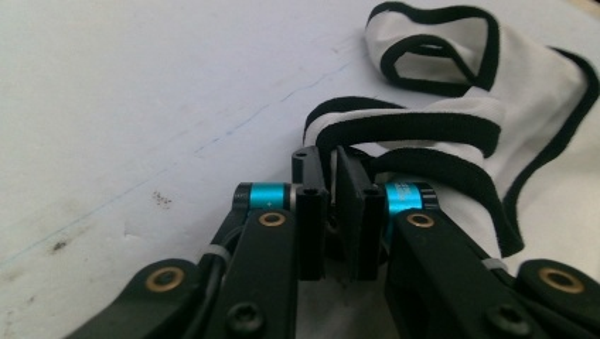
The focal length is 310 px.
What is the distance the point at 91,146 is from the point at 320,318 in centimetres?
10.4

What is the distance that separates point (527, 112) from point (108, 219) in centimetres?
19.1

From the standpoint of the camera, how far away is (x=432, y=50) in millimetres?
168

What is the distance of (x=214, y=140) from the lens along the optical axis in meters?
0.128

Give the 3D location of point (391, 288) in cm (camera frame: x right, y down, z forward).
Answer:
(2.3, 3.0, 7.6)

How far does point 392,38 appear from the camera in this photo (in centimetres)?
16.7

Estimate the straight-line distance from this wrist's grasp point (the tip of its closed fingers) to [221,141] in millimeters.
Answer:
48

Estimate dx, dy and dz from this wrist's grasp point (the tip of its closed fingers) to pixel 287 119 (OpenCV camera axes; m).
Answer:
(-0.015, -0.025, 0.030)

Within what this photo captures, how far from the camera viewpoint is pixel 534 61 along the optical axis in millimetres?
163

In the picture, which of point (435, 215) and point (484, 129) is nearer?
point (435, 215)

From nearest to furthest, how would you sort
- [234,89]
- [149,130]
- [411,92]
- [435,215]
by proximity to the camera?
[435,215]
[149,130]
[234,89]
[411,92]

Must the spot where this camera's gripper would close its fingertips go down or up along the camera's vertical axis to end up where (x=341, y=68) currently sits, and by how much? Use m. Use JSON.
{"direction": "up", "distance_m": 0.058}

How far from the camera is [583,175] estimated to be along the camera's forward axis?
0.161 m

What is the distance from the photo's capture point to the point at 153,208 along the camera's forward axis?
0.352 feet

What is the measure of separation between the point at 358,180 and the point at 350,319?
4.8 cm

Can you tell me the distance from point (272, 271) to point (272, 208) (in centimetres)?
3.0

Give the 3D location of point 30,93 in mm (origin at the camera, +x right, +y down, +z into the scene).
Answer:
(-108, -30, 123)

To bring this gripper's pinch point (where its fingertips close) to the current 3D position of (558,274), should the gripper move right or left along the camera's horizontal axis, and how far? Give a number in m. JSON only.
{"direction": "right", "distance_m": 0.040}

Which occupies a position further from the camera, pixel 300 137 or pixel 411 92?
pixel 411 92

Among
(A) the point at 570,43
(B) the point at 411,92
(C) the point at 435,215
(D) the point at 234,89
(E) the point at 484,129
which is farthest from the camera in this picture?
(A) the point at 570,43

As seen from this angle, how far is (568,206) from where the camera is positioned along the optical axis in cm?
14.7

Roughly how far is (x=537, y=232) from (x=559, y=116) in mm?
71

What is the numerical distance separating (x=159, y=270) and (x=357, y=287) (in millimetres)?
67

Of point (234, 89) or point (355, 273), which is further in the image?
point (234, 89)

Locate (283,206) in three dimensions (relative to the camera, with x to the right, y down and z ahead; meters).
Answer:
(-0.005, 0.010, 0.086)

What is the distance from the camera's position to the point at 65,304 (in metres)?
0.088

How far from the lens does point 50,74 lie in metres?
0.130
